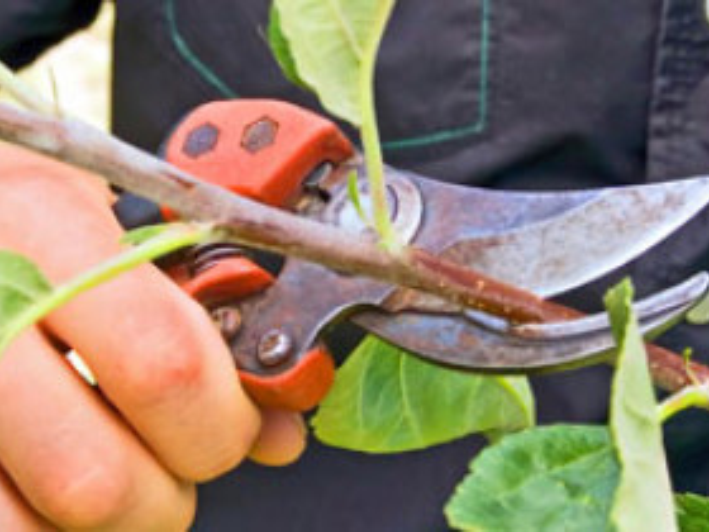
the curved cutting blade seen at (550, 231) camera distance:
636 millimeters.
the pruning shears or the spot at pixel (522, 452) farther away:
The pruning shears.
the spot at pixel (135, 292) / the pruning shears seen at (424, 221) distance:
70 millimeters.
